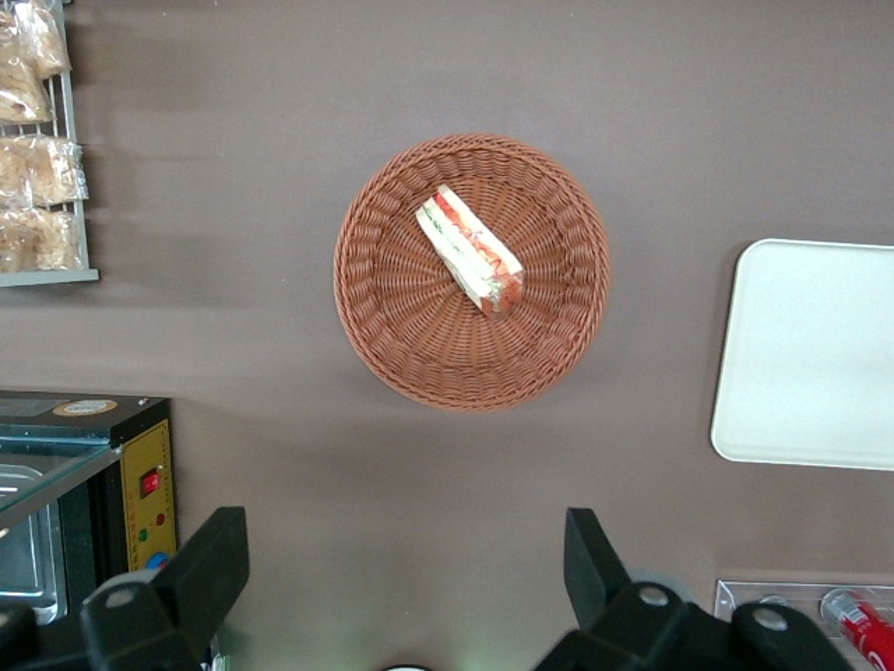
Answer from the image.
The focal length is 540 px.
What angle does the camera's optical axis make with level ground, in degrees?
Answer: 80
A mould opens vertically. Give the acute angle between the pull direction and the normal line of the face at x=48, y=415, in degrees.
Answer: 90
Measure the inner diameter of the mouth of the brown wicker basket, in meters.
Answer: 0.275
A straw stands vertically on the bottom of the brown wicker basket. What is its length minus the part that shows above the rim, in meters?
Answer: 0.045
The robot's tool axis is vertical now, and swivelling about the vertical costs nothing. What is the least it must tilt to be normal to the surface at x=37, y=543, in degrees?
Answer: 7
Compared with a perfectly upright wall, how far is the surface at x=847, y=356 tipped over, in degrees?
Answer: 90
